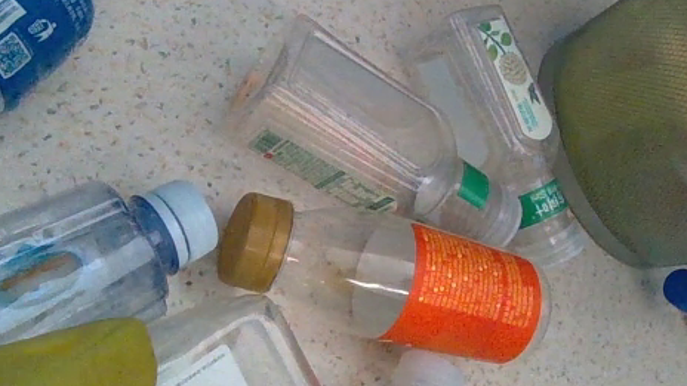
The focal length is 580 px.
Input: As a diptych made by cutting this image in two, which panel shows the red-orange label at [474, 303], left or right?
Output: Right
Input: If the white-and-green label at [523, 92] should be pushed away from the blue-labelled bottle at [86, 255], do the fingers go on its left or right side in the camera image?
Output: Left
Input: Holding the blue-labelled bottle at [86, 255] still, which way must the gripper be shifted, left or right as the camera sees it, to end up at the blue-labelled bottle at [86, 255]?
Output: Left
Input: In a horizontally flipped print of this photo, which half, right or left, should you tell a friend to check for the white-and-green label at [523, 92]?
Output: Left
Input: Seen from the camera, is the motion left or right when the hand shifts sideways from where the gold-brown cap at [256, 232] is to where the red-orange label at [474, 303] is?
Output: Right
